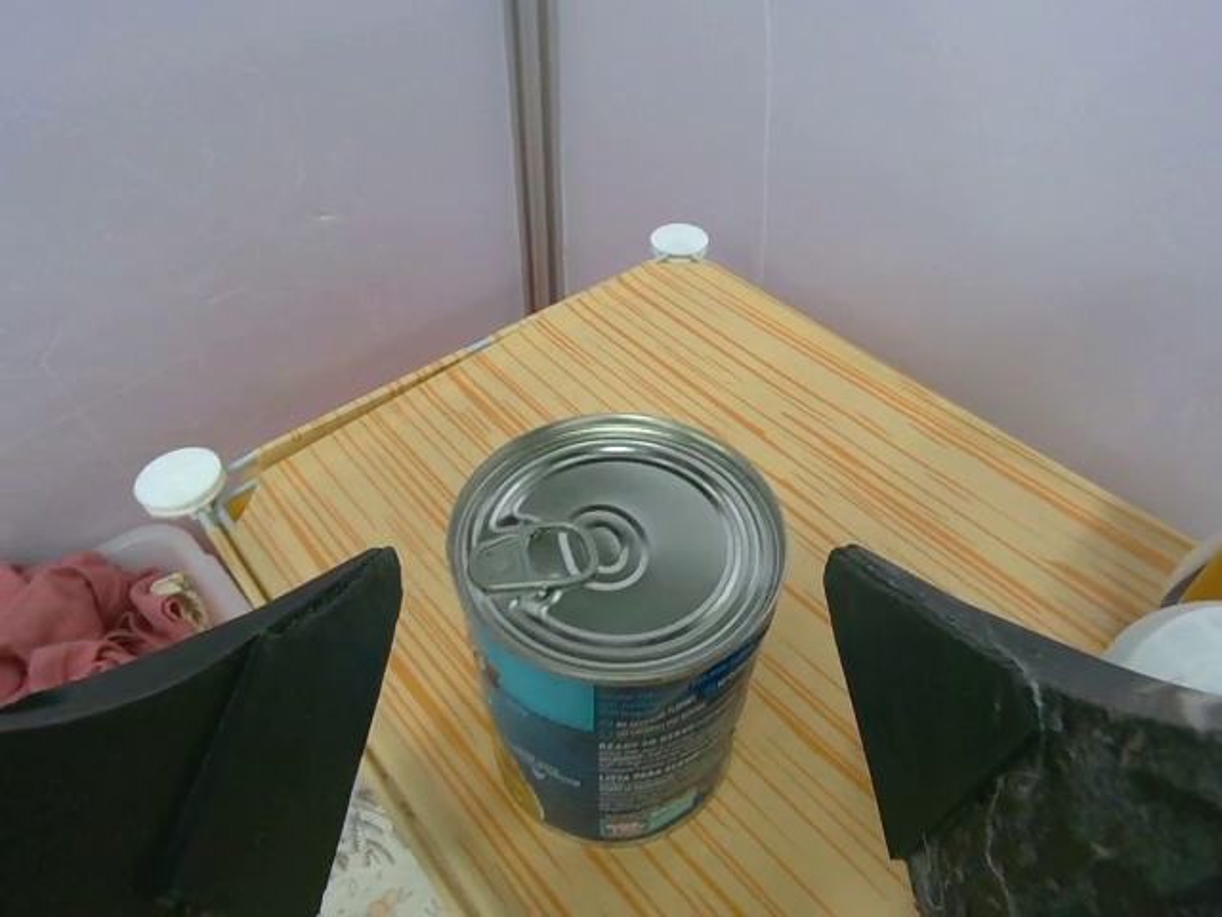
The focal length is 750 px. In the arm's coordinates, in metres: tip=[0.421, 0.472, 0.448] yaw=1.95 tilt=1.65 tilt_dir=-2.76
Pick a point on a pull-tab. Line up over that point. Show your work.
Pull-tab: at (503, 564)
Where the gripper would land: (611, 641)
Gap right in the picture ≈ -0.026 m
Gap up in the picture ≈ 0.020 m
Picture right, in the arm's axes = (cos(yaw), sin(yaw)) = (cos(1.95), sin(1.95)) = (-0.370, 0.929)
Picture up, in the arm's axes = (-sin(yaw), cos(yaw)) = (-0.929, -0.370)
Move = gap right × picture right + gap up × picture up = -0.026 × (-0.370, 0.929) + 0.020 × (-0.929, -0.370) = (-0.009, -0.032) m
Goal = tip + move = (0.421, 0.472) + (-0.009, -0.032) = (0.412, 0.440) m
Length of the move = √((-0.009)² + (-0.032)²) = 0.033 m
Lined up before the move (within 0.02 m)? 0.033 ≥ 0.02, so no
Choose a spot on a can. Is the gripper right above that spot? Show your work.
Can: at (617, 545)
Where the gripper would land: (611, 641)
Gap right in the picture ≈ 0.002 m
Gap up in the picture ≈ 0.028 m
Picture right, in the arm's axes = (cos(yaw), sin(yaw)) = (cos(1.95), sin(1.95)) = (-0.370, 0.929)
Picture up, in the arm's axes = (-sin(yaw), cos(yaw)) = (-0.929, -0.370)
Move = gap right × picture right + gap up × picture up = 0.002 × (-0.370, 0.929) + 0.028 × (-0.929, -0.370) = (-0.027, -0.009) m
Goal = tip + move = (0.421, 0.472) + (-0.027, -0.009) = (0.394, 0.463) m
Length of the move = √((-0.027)² + (-0.009)²) = 0.028 m
Lined up (within 0.02 m)? 0.028 ≥ 0.02, so no
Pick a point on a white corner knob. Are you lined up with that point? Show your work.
White corner knob: at (180, 482)
Where the gripper would land: (611, 641)
Gap right in the picture ≈ -0.189 m
Gap up in the picture ≈ 0.131 m
Picture right, in the arm's axes = (cos(yaw), sin(yaw)) = (cos(1.95), sin(1.95)) = (-0.370, 0.929)
Picture up, in the arm's axes = (-sin(yaw), cos(yaw)) = (-0.929, -0.370)
Move = gap right × picture right + gap up × picture up = -0.189 × (-0.370, 0.929) + 0.131 × (-0.929, -0.370) = (-0.052, -0.224) m
Goal = tip + move = (0.421, 0.472) + (-0.052, -0.224) = (0.369, 0.248) m
Length of the move = √((-0.052)² + (-0.224)²) = 0.230 m
Lined up (within 0.02 m)? 0.230 ≥ 0.02, so no
